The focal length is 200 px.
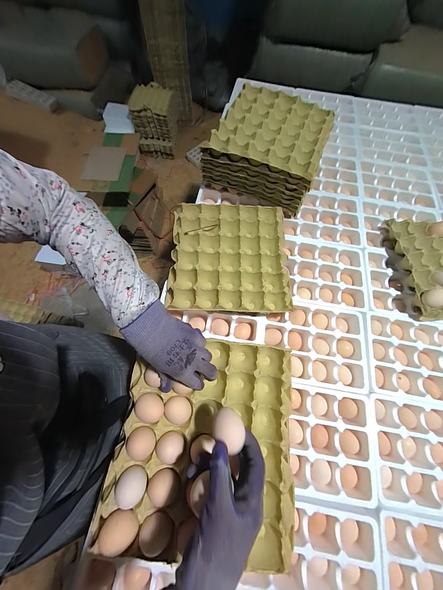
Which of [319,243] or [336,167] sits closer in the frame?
[319,243]

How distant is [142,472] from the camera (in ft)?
0.984

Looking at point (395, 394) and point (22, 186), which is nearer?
point (22, 186)

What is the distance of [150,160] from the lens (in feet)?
5.229

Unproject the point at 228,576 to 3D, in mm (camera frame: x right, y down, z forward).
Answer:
(6, 241, 169)

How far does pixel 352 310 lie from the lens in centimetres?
48.2

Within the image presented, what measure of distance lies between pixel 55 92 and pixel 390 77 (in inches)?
85.42

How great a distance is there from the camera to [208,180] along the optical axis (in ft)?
1.832

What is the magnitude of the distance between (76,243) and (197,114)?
2.007m

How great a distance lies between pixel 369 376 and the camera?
16.90 inches

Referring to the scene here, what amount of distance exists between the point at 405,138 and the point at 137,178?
1.211 m

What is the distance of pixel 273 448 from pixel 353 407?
220mm

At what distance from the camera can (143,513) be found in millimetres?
272

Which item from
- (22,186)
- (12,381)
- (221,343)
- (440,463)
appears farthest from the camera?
(440,463)

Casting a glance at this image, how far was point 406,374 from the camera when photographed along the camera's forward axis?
46.3 centimetres

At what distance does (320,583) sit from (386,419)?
0.309 m

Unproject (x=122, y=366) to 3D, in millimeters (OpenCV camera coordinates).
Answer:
(-227, 164, 453)

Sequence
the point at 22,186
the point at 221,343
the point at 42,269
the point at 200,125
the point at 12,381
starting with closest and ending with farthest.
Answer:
the point at 12,381, the point at 22,186, the point at 221,343, the point at 42,269, the point at 200,125

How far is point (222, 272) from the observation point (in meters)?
0.459

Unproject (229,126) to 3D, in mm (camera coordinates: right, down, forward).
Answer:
(22, -435, 509)

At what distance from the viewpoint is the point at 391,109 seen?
2.594 ft

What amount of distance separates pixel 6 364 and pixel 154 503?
0.878ft

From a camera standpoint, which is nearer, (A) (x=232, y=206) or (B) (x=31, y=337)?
(B) (x=31, y=337)
